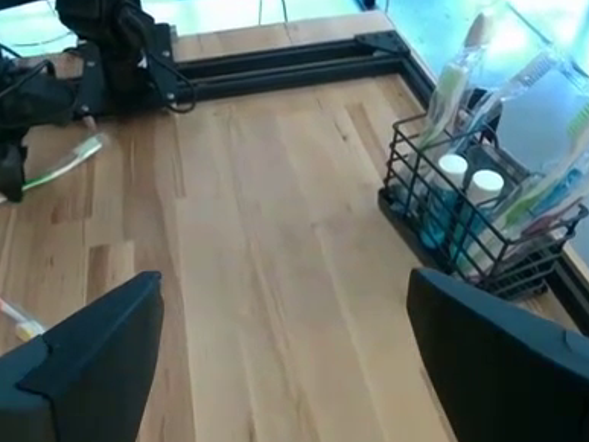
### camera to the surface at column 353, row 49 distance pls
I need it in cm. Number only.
70.2

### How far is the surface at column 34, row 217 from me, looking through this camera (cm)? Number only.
50.1

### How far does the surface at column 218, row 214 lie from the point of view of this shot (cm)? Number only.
50.8

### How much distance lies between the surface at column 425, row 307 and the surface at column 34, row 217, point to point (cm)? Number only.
50.2

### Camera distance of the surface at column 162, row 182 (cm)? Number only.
53.8

